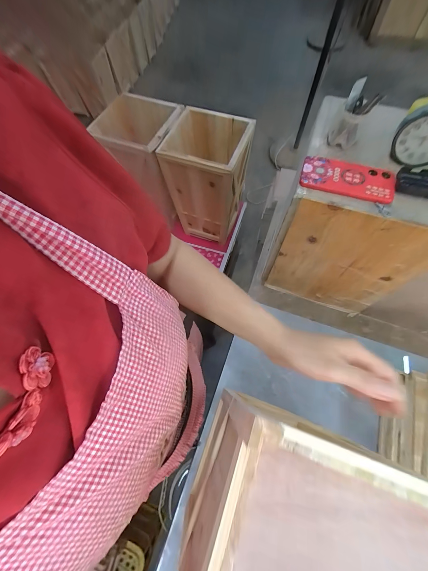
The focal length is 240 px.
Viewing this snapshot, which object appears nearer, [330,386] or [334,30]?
[330,386]

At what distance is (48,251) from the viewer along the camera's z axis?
166 millimetres

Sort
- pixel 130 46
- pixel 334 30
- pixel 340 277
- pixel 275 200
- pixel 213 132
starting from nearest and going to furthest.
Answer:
pixel 340 277 → pixel 213 132 → pixel 275 200 → pixel 334 30 → pixel 130 46

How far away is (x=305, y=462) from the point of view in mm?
224

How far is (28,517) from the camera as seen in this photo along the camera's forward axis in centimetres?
14.5

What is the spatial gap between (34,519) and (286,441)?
0.195 meters

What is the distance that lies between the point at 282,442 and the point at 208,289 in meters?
0.200

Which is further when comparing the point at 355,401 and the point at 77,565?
the point at 355,401

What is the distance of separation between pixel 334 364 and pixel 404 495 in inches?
4.56

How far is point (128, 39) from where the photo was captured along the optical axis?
1.886 meters

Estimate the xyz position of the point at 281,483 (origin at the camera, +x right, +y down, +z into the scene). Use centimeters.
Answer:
(6.2, 18.2, 22.0)

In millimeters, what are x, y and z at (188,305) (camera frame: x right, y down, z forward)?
(-38, 30, 360)

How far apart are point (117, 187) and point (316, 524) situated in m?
0.347

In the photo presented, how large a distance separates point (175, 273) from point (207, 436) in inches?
17.38

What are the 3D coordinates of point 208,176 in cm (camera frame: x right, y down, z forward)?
(-1.7, -34.5, 75.5)

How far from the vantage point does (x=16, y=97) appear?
6.21 inches

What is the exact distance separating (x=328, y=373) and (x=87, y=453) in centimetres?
22.5

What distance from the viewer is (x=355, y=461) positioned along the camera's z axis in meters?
0.216

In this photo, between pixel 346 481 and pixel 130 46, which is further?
pixel 130 46

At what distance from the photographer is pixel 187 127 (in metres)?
0.819

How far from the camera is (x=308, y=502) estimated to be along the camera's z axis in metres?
0.213

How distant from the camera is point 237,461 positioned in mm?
220

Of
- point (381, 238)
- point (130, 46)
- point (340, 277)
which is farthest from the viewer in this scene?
point (130, 46)
